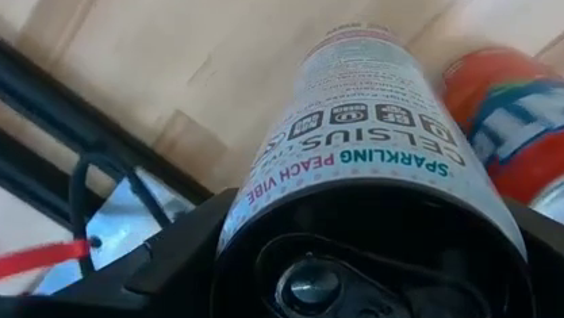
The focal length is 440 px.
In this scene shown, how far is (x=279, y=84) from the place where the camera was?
25.1 centimetres

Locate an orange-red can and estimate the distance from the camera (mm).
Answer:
[559,154], 131 mm

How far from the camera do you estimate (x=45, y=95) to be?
0.252 metres

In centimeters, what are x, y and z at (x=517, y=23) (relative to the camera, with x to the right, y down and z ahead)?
(12.5, -7.2, 21.8)

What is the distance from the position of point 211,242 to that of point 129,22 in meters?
0.201

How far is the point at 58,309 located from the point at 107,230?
25.5 centimetres

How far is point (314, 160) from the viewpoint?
73mm

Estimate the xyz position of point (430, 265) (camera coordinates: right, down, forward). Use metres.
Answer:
(0.024, 0.017, 0.069)

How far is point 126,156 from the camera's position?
0.262 metres

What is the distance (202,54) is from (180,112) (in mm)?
40

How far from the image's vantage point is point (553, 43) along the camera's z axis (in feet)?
0.721

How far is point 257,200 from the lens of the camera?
7.3 centimetres

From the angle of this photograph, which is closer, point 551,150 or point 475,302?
point 475,302

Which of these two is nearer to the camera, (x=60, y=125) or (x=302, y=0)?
(x=302, y=0)

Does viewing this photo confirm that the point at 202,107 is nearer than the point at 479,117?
No

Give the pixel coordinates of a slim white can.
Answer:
(371, 141)

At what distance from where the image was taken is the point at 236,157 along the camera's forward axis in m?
0.277

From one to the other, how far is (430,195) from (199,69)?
20.8cm

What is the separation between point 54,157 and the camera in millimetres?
291
